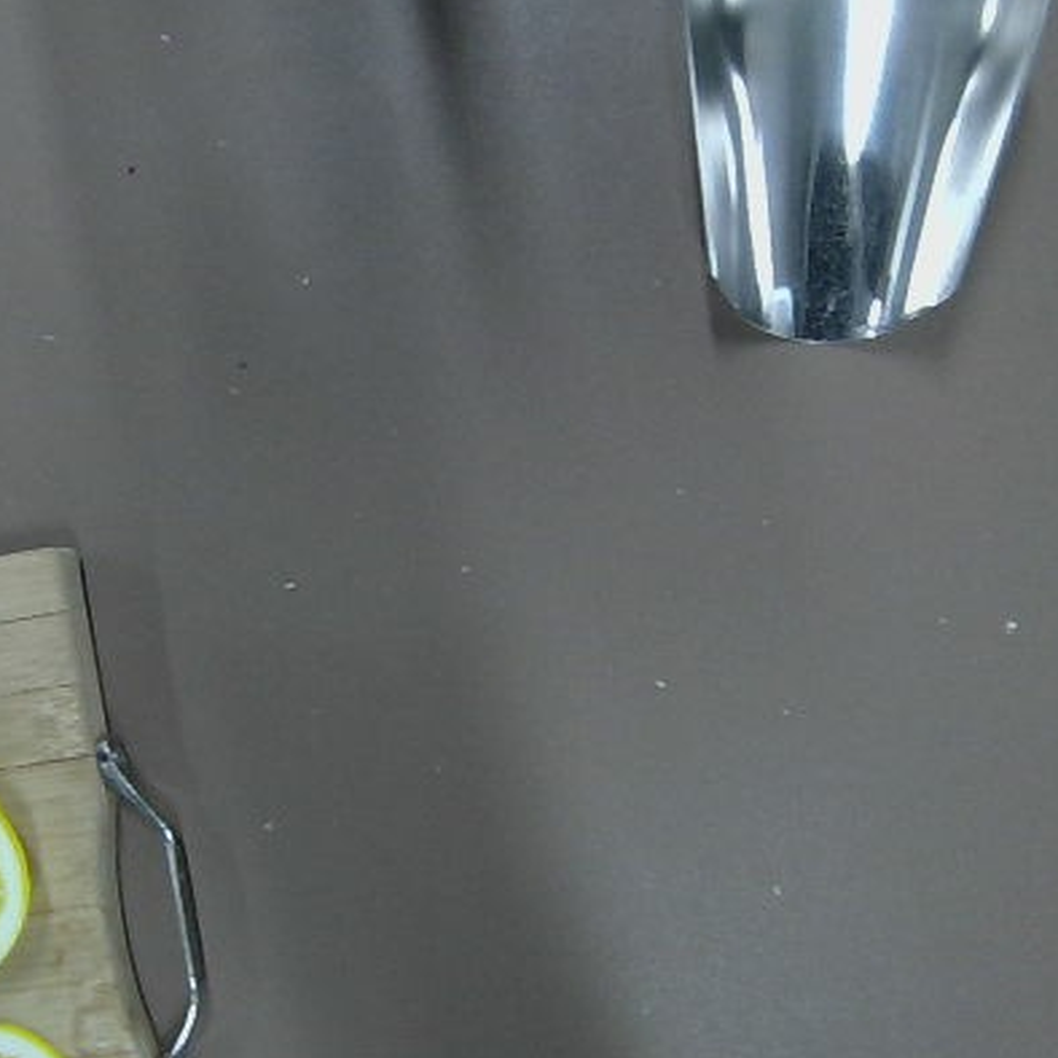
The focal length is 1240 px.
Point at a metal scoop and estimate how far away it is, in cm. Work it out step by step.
Location: (860, 14)
Opposite edges: (696, 111), (1013, 111)
Apparent size = 1013 − 696 = 317 px
Actual size ≈ 9.0 cm
Distance from the camera = focal length × actual size / apparent size = 1240 × 9.0 / 317 = 35.2 cm
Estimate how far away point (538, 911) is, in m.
0.381
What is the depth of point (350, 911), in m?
0.388
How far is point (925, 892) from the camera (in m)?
0.368
